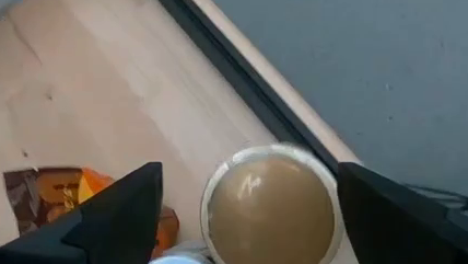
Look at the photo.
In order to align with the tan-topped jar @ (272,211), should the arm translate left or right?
Right.
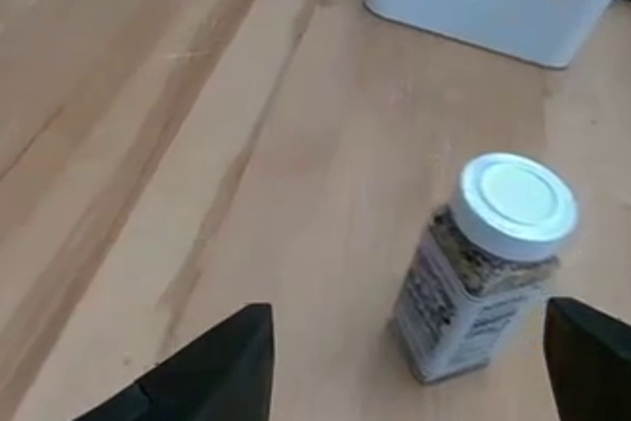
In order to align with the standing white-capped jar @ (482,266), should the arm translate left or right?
Right.
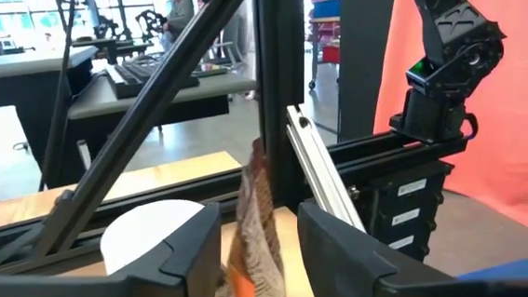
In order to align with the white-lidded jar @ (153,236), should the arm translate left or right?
Left.
